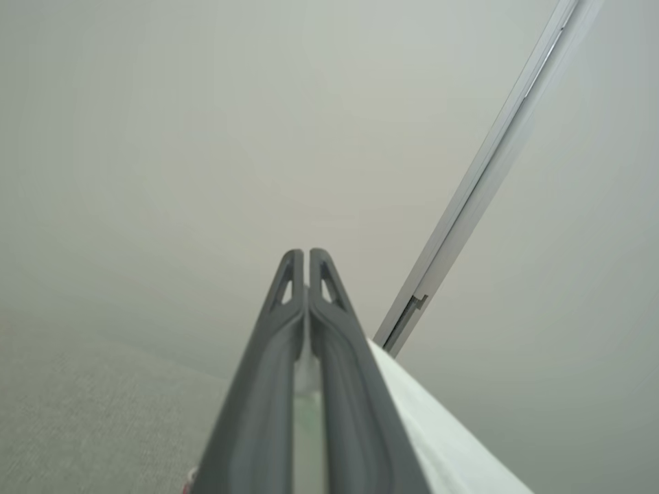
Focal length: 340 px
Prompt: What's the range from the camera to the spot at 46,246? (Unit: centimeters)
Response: It's 63.3 cm away.

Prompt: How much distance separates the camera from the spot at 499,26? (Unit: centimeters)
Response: That's 57.5 cm.

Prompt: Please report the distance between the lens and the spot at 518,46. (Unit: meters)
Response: Close to 0.587 m.

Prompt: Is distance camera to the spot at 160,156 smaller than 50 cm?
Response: no

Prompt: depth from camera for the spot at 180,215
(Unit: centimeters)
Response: I'd say 63.3 cm.

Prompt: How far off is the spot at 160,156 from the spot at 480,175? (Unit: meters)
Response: About 0.604 m, straight-line.

